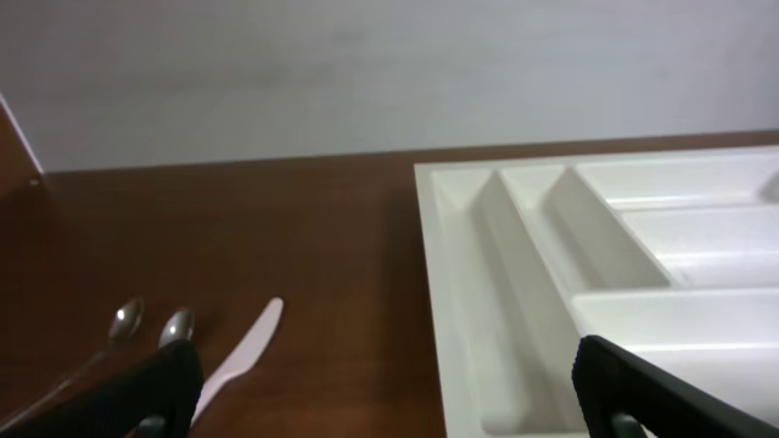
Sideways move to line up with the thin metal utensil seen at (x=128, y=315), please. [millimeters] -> Roughly 216 millimeters to the left for the thin metal utensil seen at (x=128, y=315).
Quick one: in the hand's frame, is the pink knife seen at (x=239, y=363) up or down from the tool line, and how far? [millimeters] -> The up/down move of the end effector in its own frame that lines it up with the pink knife seen at (x=239, y=363) is 157 millimeters down.
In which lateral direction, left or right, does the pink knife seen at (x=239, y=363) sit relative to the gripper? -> Left for the pink knife seen at (x=239, y=363).
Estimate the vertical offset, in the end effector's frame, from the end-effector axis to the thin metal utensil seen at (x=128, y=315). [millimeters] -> The up/down offset of the thin metal utensil seen at (x=128, y=315) from the tool axis, in the gripper frame, is 141 millimeters down.
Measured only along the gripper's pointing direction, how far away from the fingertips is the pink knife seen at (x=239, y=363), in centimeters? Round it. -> It's 15 centimeters.
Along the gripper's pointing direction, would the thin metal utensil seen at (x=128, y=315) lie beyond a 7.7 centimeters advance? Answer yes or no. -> yes
